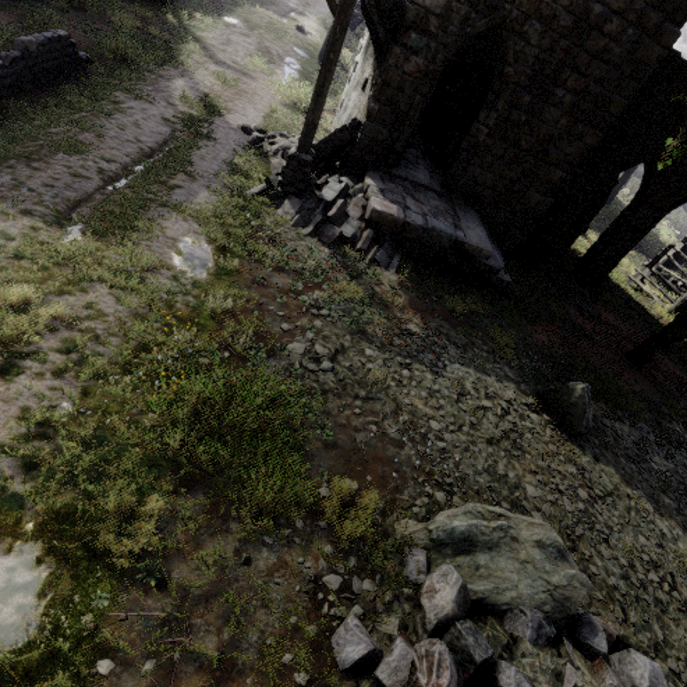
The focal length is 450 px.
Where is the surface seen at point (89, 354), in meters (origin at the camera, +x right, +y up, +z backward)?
(-3.05, -0.15, -5.71)

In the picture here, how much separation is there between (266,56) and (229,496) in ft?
68.3

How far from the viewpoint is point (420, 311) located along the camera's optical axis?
9720 mm

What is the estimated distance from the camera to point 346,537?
5.04 metres

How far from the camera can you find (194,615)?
408 cm

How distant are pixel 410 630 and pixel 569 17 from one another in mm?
12332

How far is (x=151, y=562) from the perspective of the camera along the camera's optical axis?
4248 millimetres

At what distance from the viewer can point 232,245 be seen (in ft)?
28.5

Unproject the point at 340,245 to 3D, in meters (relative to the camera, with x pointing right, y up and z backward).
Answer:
(-0.02, 2.25, -10.48)

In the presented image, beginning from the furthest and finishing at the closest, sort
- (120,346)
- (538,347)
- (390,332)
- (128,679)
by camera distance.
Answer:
(538,347) > (390,332) > (120,346) > (128,679)

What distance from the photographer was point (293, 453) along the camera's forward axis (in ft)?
17.9

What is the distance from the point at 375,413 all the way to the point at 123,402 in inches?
134

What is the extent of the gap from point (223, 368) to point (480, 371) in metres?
5.19

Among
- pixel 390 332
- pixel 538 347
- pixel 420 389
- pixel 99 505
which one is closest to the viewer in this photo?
pixel 99 505

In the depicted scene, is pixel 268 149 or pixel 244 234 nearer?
pixel 244 234

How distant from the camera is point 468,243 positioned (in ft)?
36.8

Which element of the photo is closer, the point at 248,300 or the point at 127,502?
the point at 127,502

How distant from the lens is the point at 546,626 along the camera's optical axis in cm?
465

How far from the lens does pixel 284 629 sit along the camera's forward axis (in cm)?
423

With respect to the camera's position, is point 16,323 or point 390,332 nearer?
point 16,323

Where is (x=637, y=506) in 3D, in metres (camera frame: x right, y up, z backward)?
(5.39, -2.99, -7.65)

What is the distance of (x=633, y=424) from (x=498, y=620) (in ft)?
24.0

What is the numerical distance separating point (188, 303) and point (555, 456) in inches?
267
